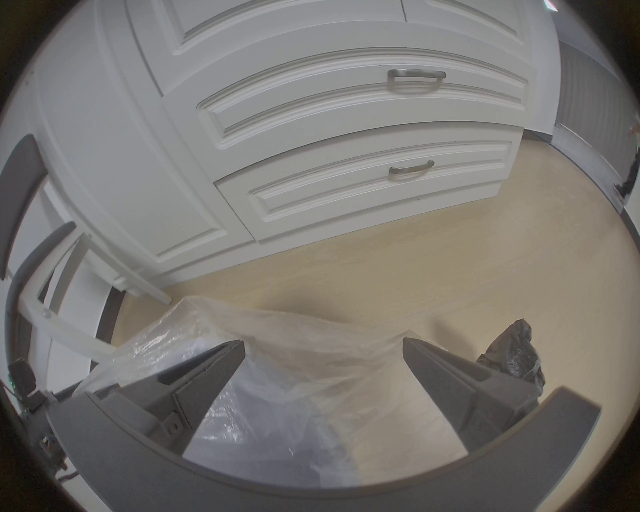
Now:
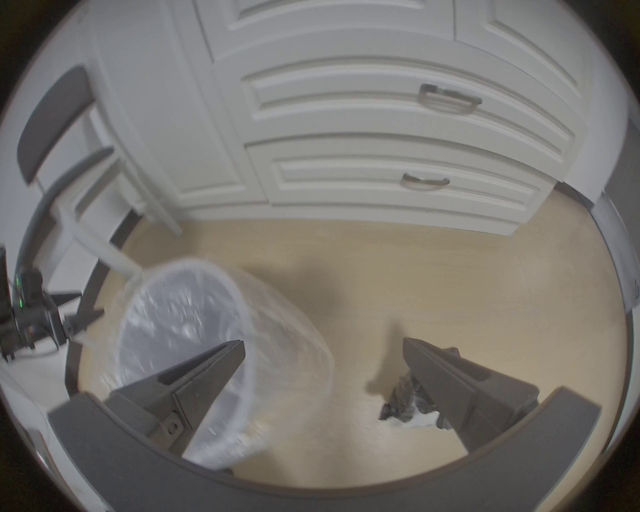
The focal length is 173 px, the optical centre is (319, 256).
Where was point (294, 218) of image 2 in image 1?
[287, 250]
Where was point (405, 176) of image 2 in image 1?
[391, 170]
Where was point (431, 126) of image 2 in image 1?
[404, 111]
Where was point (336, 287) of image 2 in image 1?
[360, 308]
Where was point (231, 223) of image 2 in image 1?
[220, 275]
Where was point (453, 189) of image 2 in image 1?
[438, 169]
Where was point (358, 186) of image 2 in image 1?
[347, 195]
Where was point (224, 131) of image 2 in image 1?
[189, 174]
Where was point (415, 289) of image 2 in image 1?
[439, 279]
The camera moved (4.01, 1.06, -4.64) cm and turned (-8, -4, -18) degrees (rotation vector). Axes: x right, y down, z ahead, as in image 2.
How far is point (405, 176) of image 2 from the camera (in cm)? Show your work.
Match in image 1: (391, 170)
Lens distortion: too large to triangulate
Depth by eye ≈ 33.3 cm
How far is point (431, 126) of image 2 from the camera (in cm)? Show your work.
Match in image 1: (404, 111)
Lens distortion: too large to triangulate
Depth by eye ≈ 22.6 cm
